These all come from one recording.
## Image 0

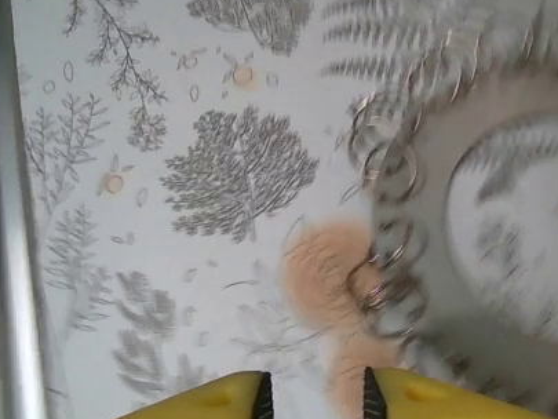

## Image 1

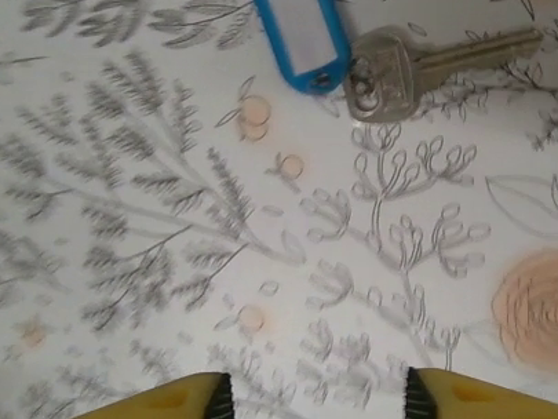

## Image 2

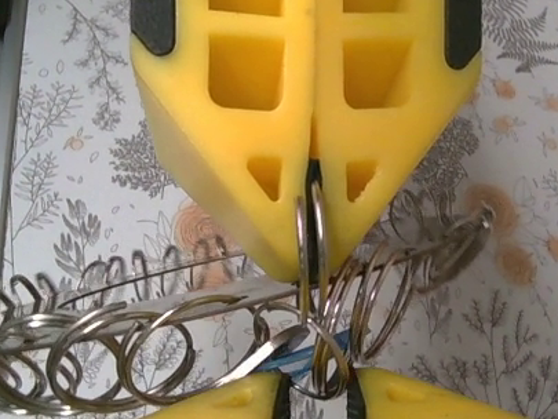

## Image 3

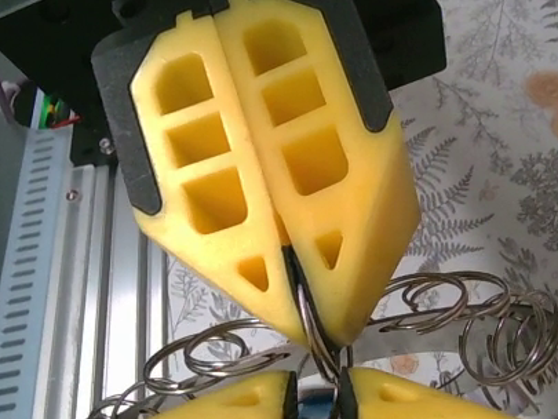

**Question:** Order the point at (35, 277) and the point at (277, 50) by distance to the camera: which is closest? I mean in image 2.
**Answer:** Of the point at (35, 277) and the point at (277, 50), the one in front from the camera's view is the point at (277, 50).

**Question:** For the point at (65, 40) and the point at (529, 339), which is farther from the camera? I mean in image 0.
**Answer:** Of the point at (65, 40) and the point at (529, 339), the more remote from the camera is the point at (65, 40).

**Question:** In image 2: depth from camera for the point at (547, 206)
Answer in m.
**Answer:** The point at (547, 206) is at a depth of 0.376 m.

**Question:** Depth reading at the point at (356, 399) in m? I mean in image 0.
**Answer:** The depth of the point at (356, 399) is 0.188 m.

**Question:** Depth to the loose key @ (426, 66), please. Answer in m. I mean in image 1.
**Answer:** The scene depth at the loose key @ (426, 66) is 0.142 m.

